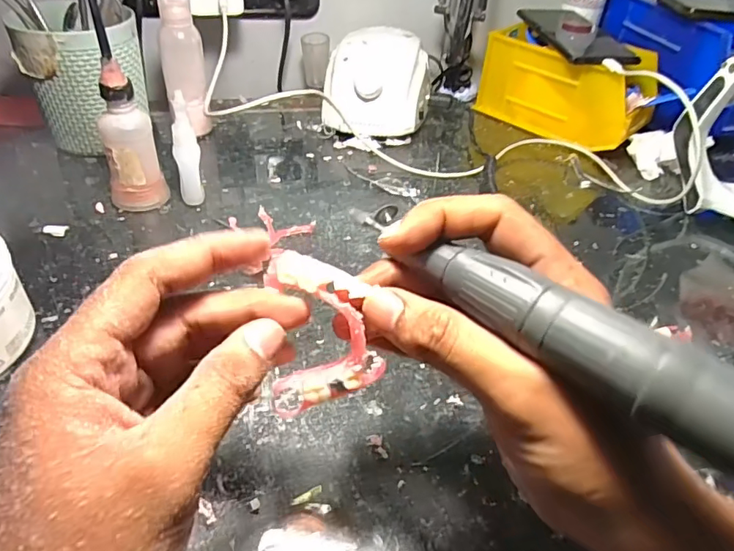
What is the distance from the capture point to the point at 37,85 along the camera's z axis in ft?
1.402

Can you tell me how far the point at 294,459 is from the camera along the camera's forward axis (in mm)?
264

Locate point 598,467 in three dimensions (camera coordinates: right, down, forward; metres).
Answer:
(0.076, 0.063, 0.170)

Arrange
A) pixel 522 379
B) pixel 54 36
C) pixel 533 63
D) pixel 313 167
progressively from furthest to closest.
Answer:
pixel 533 63
pixel 313 167
pixel 54 36
pixel 522 379

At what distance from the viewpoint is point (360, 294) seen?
0.200 metres

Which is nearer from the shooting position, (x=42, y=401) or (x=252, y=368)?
(x=42, y=401)

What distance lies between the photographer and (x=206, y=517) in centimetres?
23.7

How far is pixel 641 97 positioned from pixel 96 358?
563mm

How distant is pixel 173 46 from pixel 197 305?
13.80 inches

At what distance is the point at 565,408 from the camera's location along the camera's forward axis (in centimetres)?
17.1

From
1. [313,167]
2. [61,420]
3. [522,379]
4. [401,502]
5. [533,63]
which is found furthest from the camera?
[533,63]

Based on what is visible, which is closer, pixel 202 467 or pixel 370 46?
pixel 202 467

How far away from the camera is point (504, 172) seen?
50.5 cm

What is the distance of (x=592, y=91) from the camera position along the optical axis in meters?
0.513

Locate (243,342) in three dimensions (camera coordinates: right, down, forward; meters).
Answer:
(-0.045, 0.024, 0.188)

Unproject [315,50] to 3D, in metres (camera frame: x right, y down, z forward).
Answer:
(-0.056, -0.243, 0.564)

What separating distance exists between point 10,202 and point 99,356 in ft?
1.062

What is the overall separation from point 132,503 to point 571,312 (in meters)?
0.141

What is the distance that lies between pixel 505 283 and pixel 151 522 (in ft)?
0.431

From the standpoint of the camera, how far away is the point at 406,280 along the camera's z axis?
0.216m

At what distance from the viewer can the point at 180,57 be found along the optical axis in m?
0.464

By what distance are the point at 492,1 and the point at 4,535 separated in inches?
26.84
